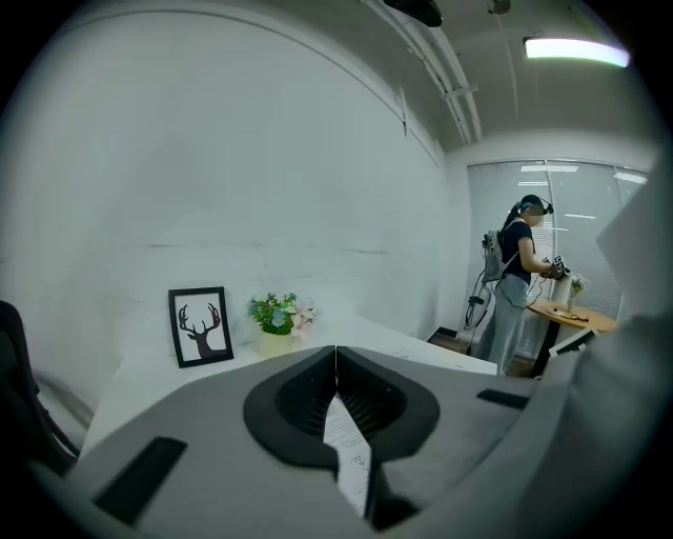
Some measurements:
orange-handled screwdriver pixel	Not found.
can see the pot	Yes.
